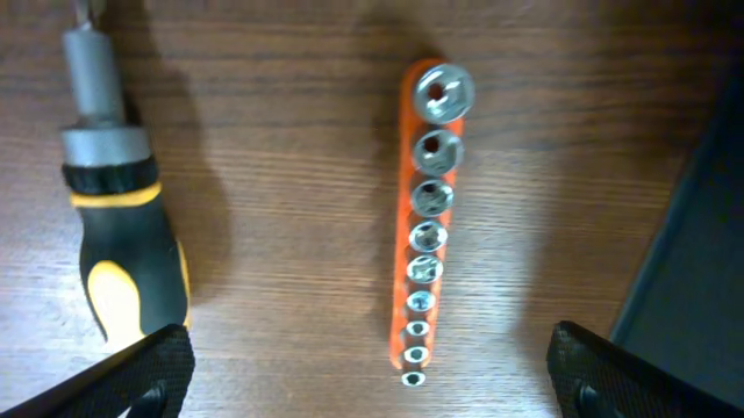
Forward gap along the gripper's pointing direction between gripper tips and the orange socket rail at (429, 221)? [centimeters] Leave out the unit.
3.5
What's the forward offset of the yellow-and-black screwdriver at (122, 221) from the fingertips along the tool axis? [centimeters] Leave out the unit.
2.9
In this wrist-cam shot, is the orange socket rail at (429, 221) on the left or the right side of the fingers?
right
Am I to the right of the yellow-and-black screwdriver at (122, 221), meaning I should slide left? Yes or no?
Yes
